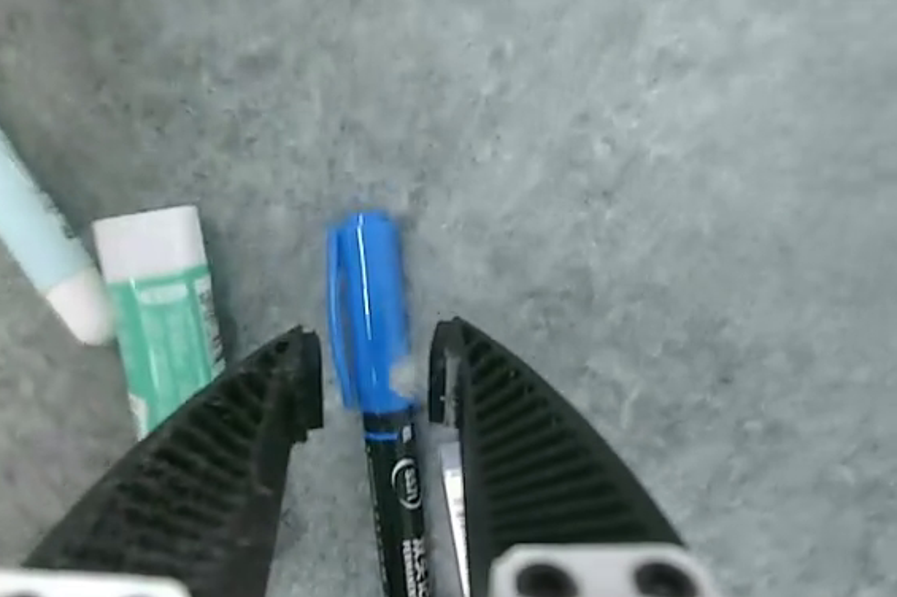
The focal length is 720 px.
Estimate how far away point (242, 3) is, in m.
0.148
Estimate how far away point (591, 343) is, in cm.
15.3
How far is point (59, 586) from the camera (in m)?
0.075
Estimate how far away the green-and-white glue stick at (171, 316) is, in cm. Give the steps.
Real span ≈ 1.8 cm
Endpoints: (115, 329), (213, 308)
Apparent span = sqrt((213 - 115)^2 + (329 - 308)^2) = 100 px
Depth = focal length * real span / apparent span = 720 * 1.8 / 100 = 13.0 cm
